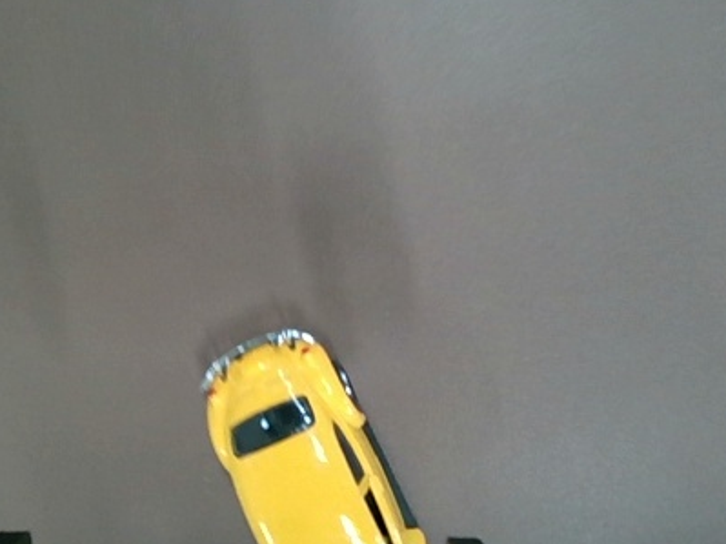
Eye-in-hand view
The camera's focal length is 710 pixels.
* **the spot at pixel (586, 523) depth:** 23.1 cm.
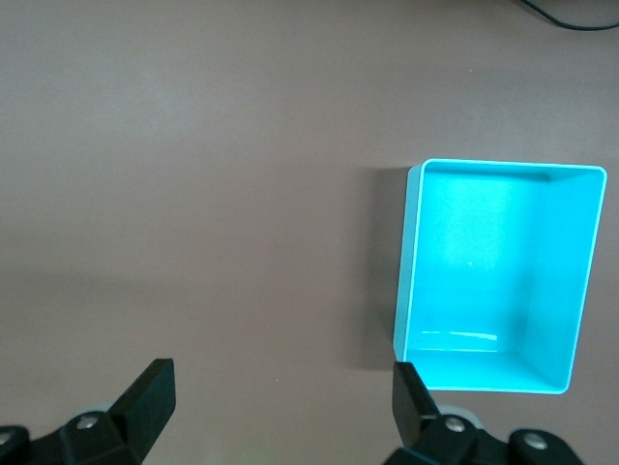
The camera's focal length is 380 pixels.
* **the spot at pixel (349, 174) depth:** 57.5 cm.
